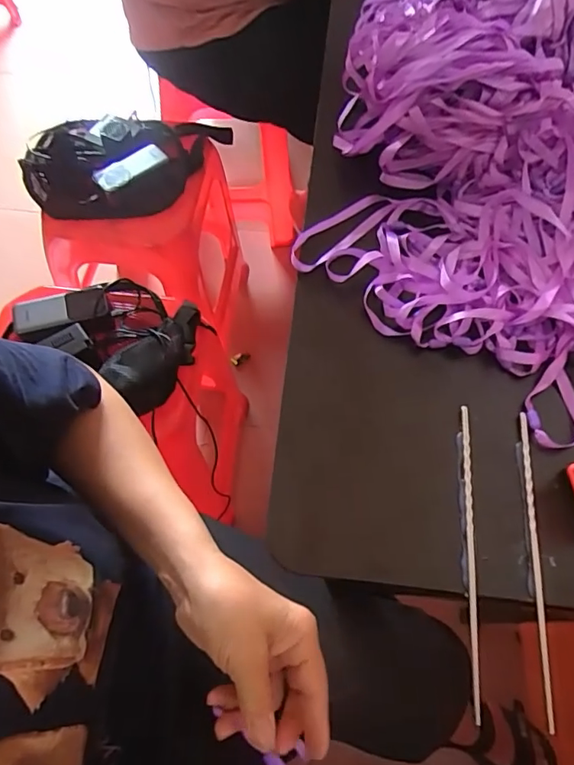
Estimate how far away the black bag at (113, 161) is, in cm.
93.6
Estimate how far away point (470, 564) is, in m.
0.378
